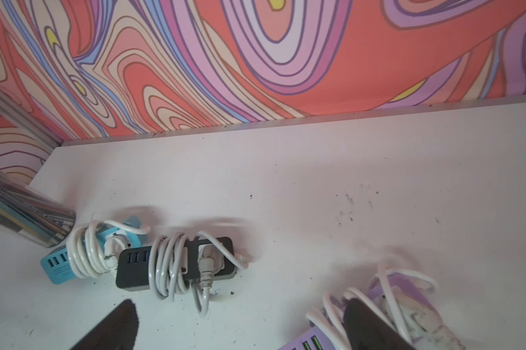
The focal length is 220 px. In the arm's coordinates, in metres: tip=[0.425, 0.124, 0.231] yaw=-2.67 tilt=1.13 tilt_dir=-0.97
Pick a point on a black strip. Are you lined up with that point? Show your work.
Black strip: pixel (138, 272)
Going straight down, the gripper lands at: (284, 342)
Error right in the image ≈ -0.185 m
Error up in the image ≈ 0.074 m
Image right, in the arm's axes = (cos(yaw), sin(yaw)) = (cos(-2.67), sin(-2.67)) = (-0.891, -0.454)
Image up, in the arm's axes = (-sin(yaw), cos(yaw)) = (0.454, -0.891)
Move = error right · image right + error up · image up = -0.185 · (-0.891, -0.454) + 0.074 · (0.454, -0.891) = (0.198, 0.018) m
New position = tip + move = (0.425, 0.124) + (0.198, 0.018) = (0.623, 0.142) m
Length of the move = √(0.198² + 0.018²) = 0.199 m
Lined up (within 0.02 m)? 0.199 ≥ 0.02, so no
